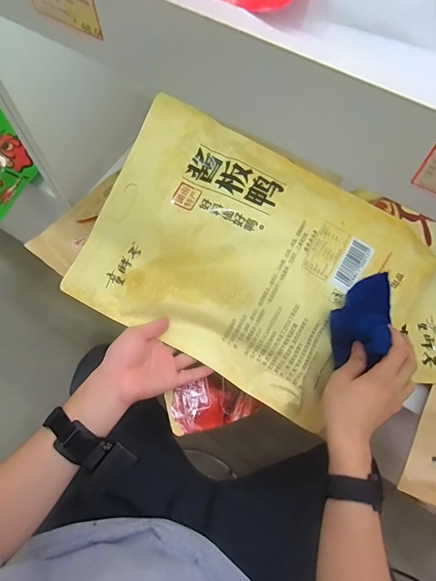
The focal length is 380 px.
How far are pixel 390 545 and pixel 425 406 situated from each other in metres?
0.798

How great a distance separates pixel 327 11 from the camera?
23.2cm

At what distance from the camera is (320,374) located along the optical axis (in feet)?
1.675

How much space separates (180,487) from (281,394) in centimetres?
20.6

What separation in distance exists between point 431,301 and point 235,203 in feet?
1.001

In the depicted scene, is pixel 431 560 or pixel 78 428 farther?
pixel 431 560

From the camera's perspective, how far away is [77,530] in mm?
451

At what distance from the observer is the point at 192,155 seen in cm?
55.5

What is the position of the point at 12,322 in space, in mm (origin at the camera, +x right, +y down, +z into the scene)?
(-704, 108, 1276)

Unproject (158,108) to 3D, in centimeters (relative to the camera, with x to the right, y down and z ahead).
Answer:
(-8.6, -26.0, 55.8)

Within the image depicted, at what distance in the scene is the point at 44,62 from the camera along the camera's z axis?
0.494m

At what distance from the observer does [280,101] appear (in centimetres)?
62.8

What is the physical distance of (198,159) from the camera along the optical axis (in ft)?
1.821

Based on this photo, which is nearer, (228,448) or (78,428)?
(78,428)

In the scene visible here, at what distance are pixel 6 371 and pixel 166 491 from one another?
90.2 centimetres

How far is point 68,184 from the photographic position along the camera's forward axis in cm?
63.5

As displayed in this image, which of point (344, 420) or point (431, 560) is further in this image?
point (431, 560)

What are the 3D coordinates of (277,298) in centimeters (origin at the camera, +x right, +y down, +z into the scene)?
(7.6, 1.1, 49.9)

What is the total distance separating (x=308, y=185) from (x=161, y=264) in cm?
22.9

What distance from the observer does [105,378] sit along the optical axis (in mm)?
425

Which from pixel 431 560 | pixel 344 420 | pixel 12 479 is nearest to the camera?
pixel 12 479

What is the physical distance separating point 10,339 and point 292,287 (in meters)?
1.103

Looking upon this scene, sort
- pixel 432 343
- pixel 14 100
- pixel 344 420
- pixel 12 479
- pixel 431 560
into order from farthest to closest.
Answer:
pixel 431 560
pixel 432 343
pixel 14 100
pixel 344 420
pixel 12 479
